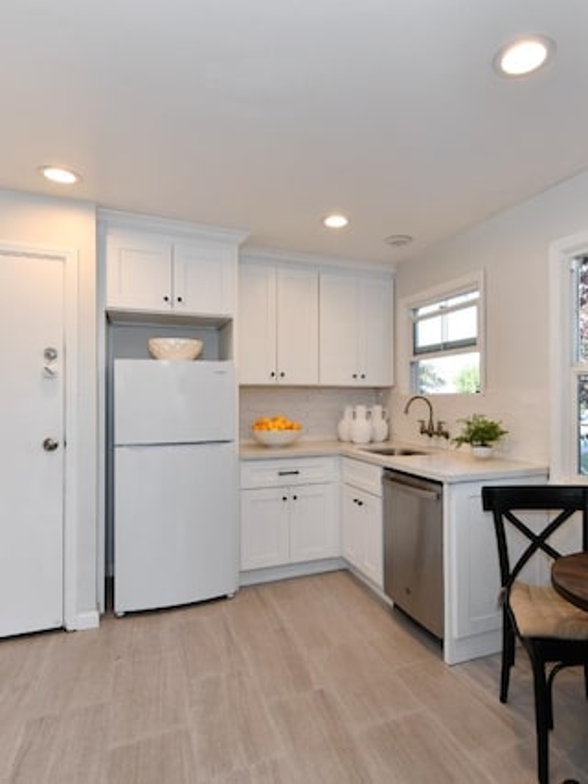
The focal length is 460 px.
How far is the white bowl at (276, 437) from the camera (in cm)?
344.9
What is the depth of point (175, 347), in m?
2.986
